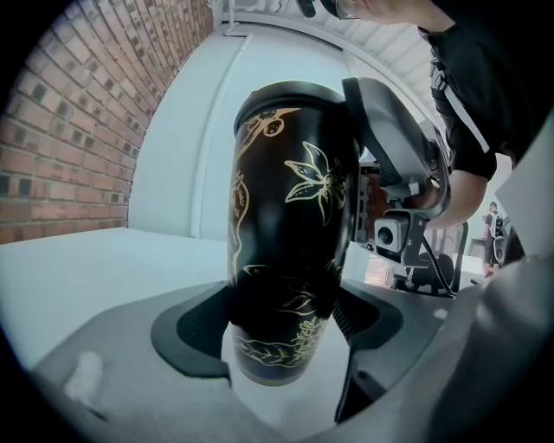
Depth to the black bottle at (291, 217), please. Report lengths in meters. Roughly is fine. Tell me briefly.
The depth of the black bottle at (291, 217) is 0.07m.

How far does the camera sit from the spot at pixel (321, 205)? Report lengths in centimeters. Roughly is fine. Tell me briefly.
The spot at pixel (321, 205) appears at a camera distance of 7cm.

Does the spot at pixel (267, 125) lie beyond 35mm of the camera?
Yes.

